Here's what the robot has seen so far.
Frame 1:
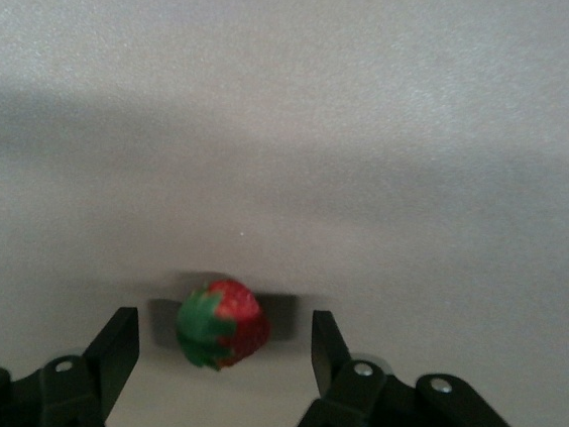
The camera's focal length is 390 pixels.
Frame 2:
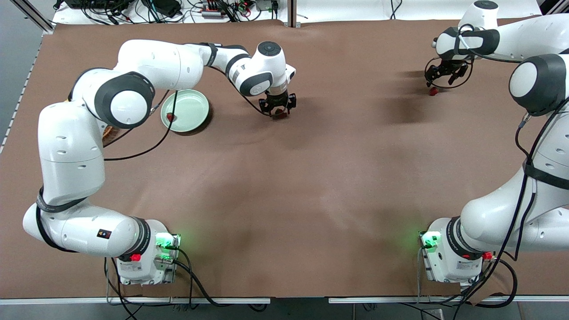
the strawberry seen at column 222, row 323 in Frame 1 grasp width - 3 centimetres
